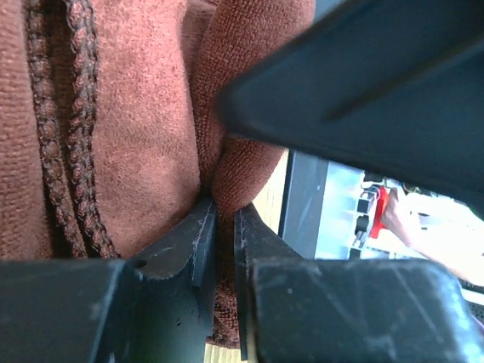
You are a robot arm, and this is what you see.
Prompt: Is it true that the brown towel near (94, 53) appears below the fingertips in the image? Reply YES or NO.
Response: NO.

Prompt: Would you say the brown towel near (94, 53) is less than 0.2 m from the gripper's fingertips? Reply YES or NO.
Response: YES.

